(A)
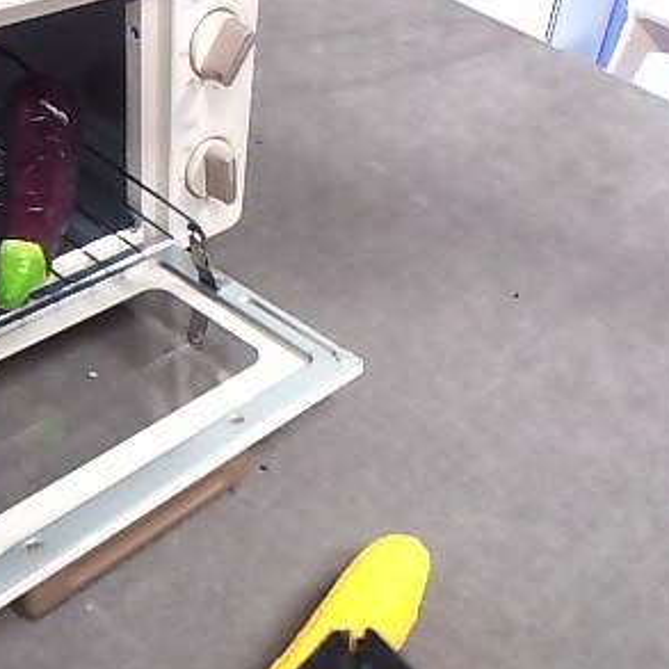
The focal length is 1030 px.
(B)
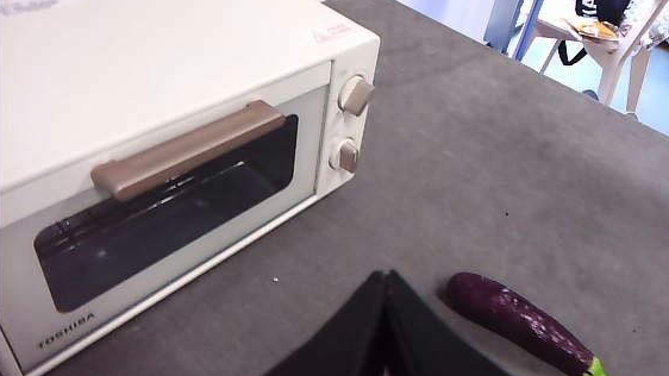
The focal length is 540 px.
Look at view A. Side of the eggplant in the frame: left.
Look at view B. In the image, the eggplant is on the right.
